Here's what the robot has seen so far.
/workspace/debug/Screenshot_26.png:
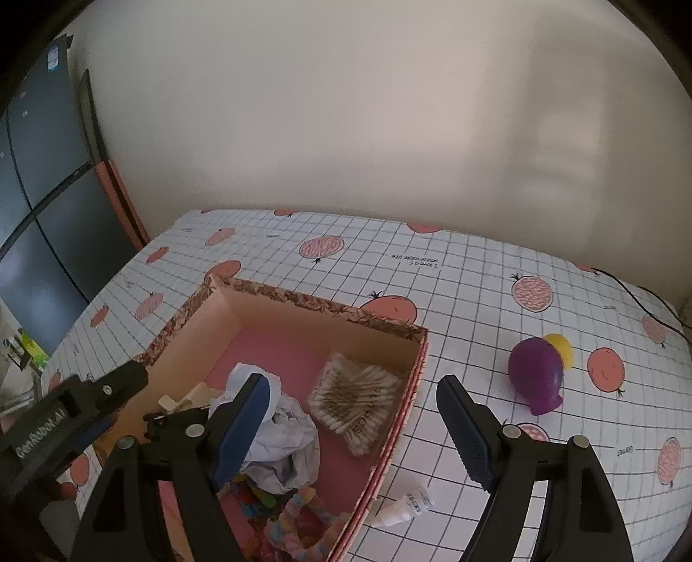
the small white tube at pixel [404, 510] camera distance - 14.7 centimetres
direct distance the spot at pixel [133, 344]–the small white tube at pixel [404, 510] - 43.5 centimetres
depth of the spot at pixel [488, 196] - 37.4 centimetres
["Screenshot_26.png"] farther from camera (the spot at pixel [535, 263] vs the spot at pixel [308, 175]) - The spot at pixel [308, 175]
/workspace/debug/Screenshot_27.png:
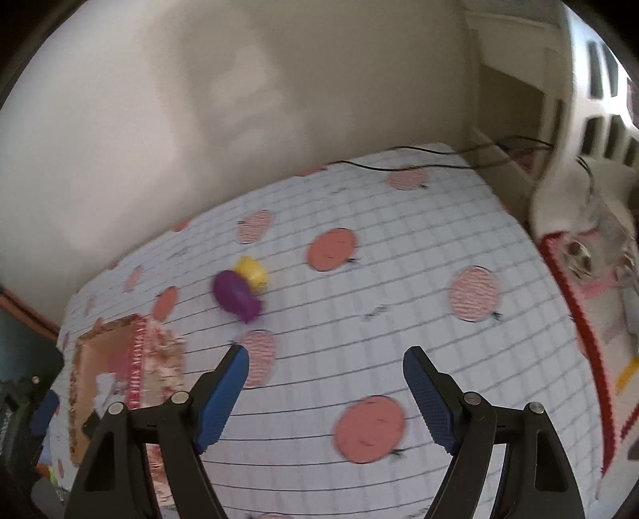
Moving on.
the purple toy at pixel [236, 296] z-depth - 25.8 centimetres
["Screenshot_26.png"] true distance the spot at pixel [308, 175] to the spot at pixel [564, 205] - 48.1 centimetres
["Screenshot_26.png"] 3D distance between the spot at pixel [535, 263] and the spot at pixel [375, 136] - 33.1 centimetres
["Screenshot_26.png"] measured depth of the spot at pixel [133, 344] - 31.9 centimetres
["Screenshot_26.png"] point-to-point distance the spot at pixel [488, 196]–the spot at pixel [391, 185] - 17.1 centimetres
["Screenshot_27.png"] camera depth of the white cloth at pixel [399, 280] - 26.3 centimetres
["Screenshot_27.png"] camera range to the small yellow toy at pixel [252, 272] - 27.5 centimetres
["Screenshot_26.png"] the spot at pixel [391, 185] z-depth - 43.6 centimetres
